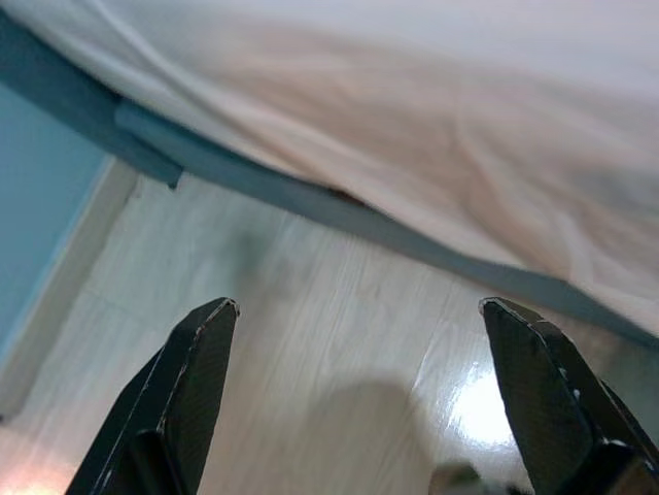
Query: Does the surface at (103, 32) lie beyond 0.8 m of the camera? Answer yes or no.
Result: no
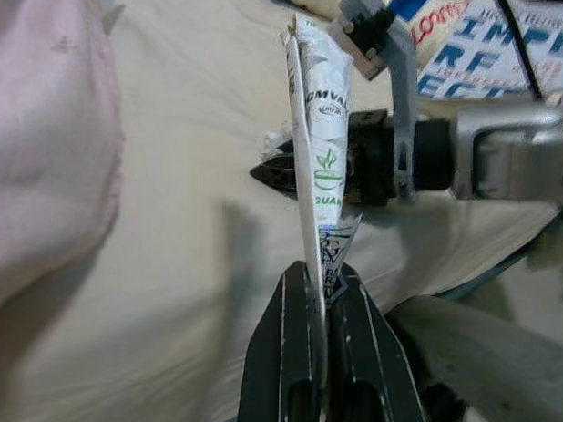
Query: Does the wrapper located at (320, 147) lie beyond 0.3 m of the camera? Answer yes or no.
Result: no
